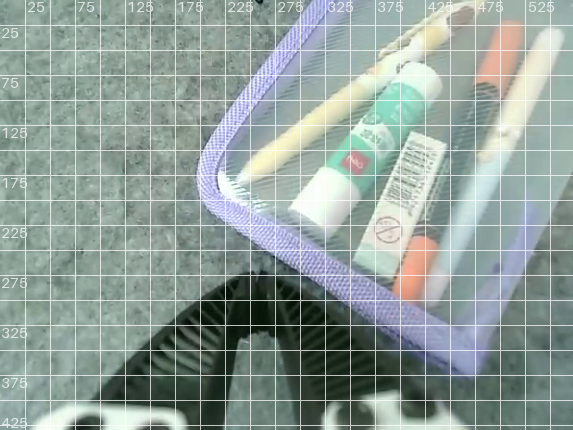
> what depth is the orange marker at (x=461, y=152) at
Approx. 0.157 m
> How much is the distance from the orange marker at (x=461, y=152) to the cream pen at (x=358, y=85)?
Approx. 0.048 m
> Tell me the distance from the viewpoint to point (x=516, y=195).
Approx. 0.153 m
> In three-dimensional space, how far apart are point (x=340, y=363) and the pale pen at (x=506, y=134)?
Approx. 0.118 m
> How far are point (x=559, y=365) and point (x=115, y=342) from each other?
Approx. 0.156 m
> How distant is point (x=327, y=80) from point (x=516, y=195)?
Approx. 0.086 m
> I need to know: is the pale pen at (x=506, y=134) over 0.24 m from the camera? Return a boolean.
False
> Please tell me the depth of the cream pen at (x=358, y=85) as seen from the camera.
Approx. 0.164 m
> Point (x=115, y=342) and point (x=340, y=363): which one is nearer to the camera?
Point (x=340, y=363)
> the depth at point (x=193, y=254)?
Approx. 0.152 m
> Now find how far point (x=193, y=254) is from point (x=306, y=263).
Approx. 0.044 m
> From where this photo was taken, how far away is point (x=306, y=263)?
Approx. 0.141 m
